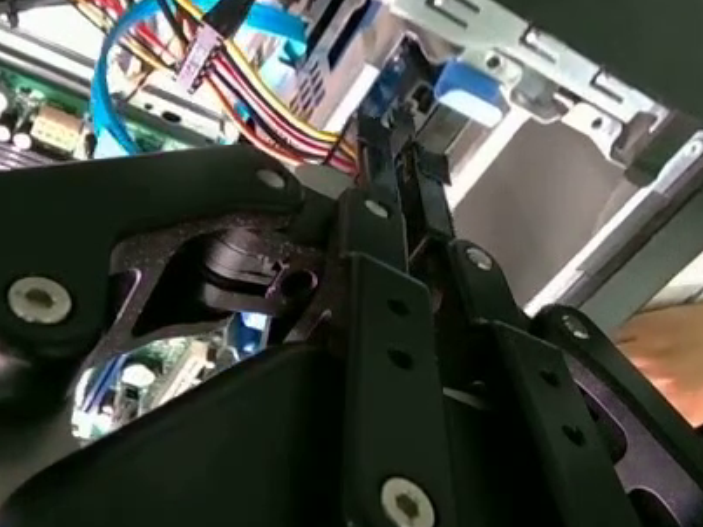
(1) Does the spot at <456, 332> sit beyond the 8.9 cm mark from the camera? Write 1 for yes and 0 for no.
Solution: 1
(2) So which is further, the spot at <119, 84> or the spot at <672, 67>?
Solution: spot at <119, 84>
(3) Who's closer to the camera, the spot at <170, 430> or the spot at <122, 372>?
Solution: spot at <170, 430>
